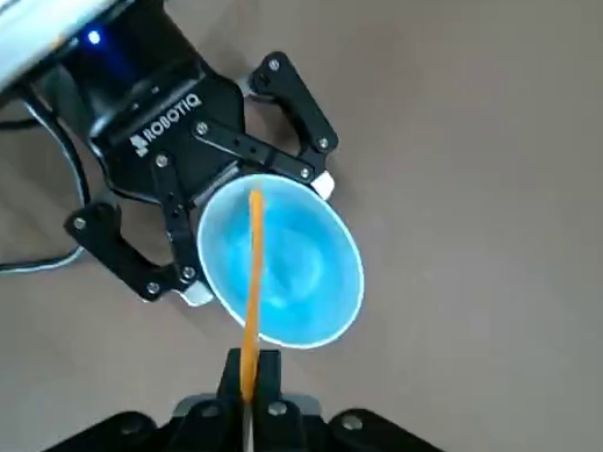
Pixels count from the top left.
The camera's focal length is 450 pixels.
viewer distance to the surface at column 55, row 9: 13.7 centimeters
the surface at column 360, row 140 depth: 29.1 centimeters
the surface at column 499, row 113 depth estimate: 29.9 centimeters
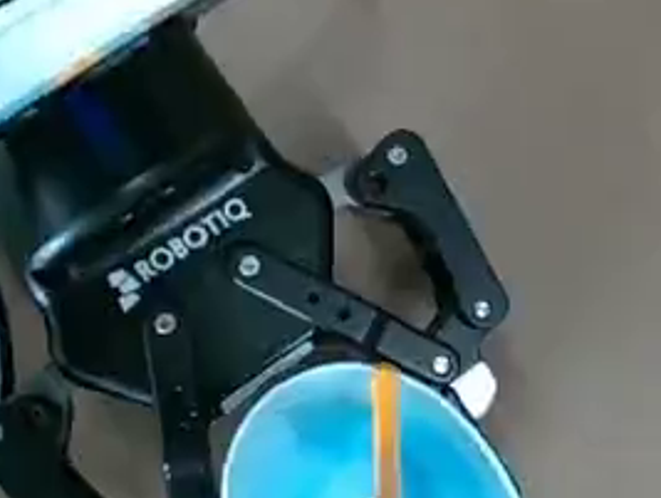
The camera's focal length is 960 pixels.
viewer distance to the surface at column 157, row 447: 31.0 centimeters
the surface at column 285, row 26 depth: 32.1 centimeters
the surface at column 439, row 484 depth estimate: 23.6 centimeters
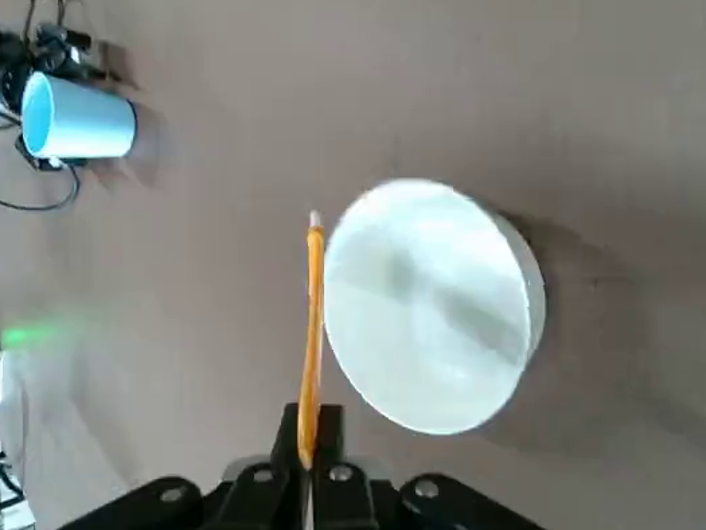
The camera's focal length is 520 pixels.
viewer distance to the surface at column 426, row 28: 27.8 centimeters
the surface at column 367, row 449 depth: 33.9 centimeters
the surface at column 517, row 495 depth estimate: 27.1 centimeters
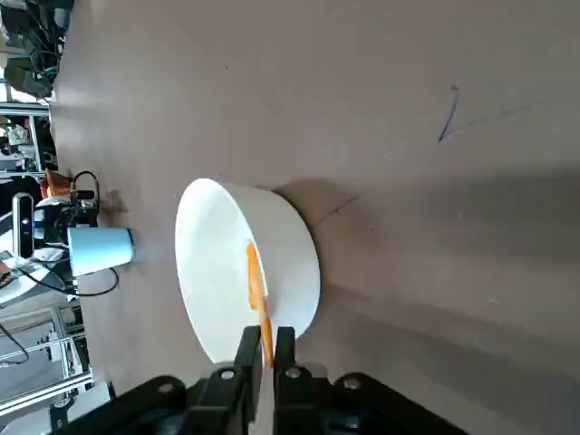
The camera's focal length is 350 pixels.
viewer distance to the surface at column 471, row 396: 13.7 centimeters
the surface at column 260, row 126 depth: 23.1 centimeters
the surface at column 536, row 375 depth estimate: 11.8 centimeters
